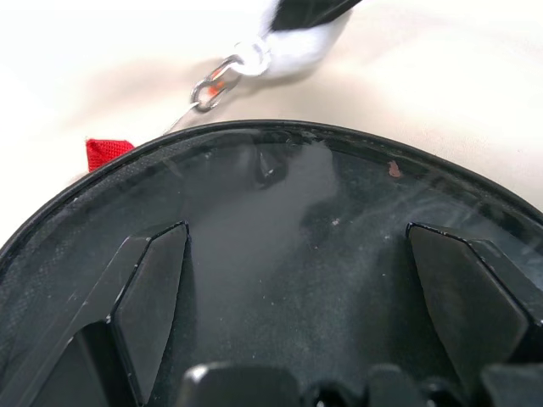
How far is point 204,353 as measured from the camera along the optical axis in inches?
3.40

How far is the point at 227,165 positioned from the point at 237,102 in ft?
0.122

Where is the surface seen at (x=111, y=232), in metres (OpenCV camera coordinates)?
(-0.052, 0.009, 0.108)

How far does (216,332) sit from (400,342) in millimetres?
49

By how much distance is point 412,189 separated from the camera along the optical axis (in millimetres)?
118

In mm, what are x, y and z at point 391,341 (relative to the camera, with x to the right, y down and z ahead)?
(32, 36, 89)

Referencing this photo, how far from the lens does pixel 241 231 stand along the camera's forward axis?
0.111 meters

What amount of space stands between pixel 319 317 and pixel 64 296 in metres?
0.072

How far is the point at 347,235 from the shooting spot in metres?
0.110

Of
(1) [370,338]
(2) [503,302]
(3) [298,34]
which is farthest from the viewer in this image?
(3) [298,34]

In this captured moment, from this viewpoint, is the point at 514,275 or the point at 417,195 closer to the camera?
the point at 514,275

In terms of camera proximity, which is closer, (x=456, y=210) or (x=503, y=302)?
(x=503, y=302)

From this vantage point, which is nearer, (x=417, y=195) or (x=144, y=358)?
(x=144, y=358)

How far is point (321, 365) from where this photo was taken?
0.086 meters

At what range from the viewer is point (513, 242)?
4.00 inches

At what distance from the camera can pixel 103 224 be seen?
109mm

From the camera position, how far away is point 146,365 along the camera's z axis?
6.8 cm

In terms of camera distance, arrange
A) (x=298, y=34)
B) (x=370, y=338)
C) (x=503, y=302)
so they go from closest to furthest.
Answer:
1. (x=503, y=302)
2. (x=370, y=338)
3. (x=298, y=34)

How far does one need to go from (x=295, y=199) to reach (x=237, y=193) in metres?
0.021

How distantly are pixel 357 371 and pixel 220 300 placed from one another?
0.041 m

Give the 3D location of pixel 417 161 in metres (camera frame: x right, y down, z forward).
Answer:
(0.053, -0.016, 0.121)

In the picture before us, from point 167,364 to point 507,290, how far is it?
0.078m

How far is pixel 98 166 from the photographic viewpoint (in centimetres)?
12.2
